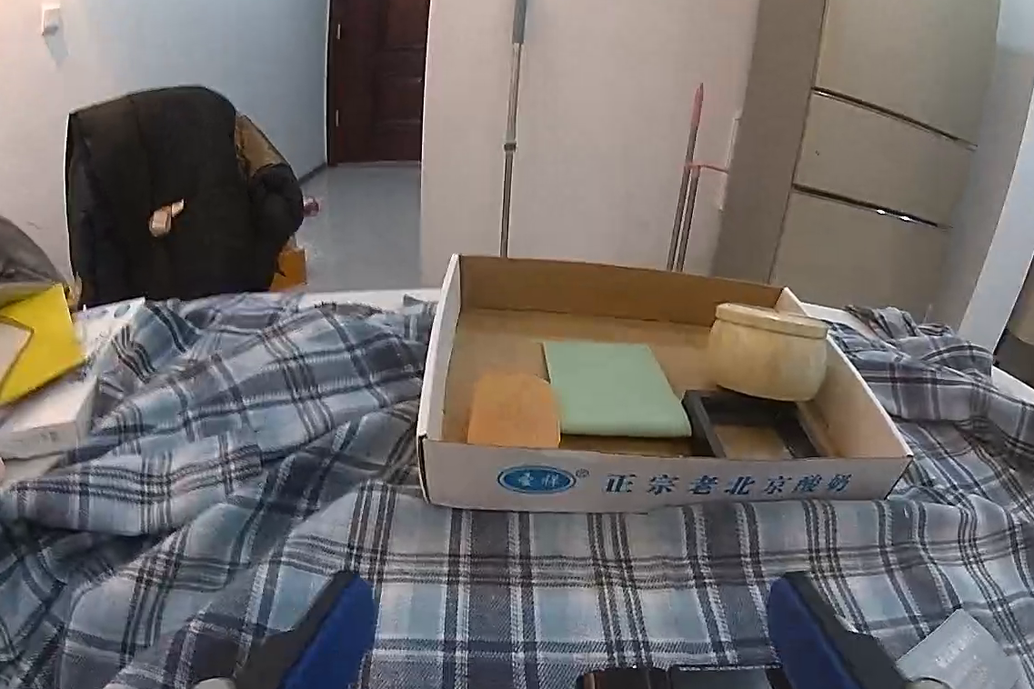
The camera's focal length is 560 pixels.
**Question:** What's the depth to the fridge at 888,55 in millimeters?
**Answer:** 930 millimetres.

**Question:** What's the depth to the cream jar at 766,355 in millimeters?
**Answer:** 291 millimetres.

**Question:** What's the depth to the black tray at 759,435 in millimeters?
**Answer:** 300 millimetres.

**Question:** What's the depth to the mop at 513,111 in millimeters?
**Answer:** 1417 millimetres.

**Question:** What's the depth to the plaid cloth at 480,582 in millimeters?
**Answer:** 216 millimetres.

**Question:** What's the depth to the shallow cardboard box at 644,481 in millimeters?
**Answer:** 232 millimetres.

**Question:** i need the depth for the chair at 163,192
I need it in millimeters.
**Answer:** 983 millimetres.

**Question:** The cream jar at 766,355 width in millimeters?
**Answer:** 50 millimetres.

